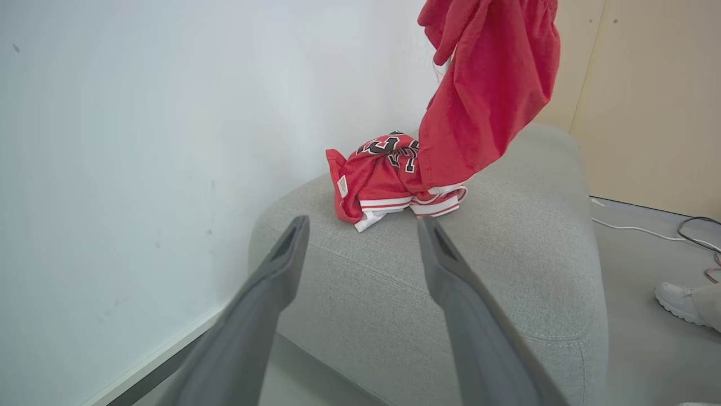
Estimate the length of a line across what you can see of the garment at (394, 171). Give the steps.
True size ≈ 11.3 cm
Opposite edges: (387, 134), (402, 209)
Size in the image = √((402 − 387)² + (209 − 134)²) = 76 px
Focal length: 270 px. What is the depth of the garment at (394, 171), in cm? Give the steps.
Distance = focal length × true size / size in the image = 270 × 11.3 / 76 = 40.1 cm
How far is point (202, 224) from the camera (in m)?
0.527
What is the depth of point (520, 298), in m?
0.306
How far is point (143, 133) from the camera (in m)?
0.408
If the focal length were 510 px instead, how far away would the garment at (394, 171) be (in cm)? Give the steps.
Distance = focal length × true size / size in the image = 510 × 11.3 / 76 = 75.8 cm
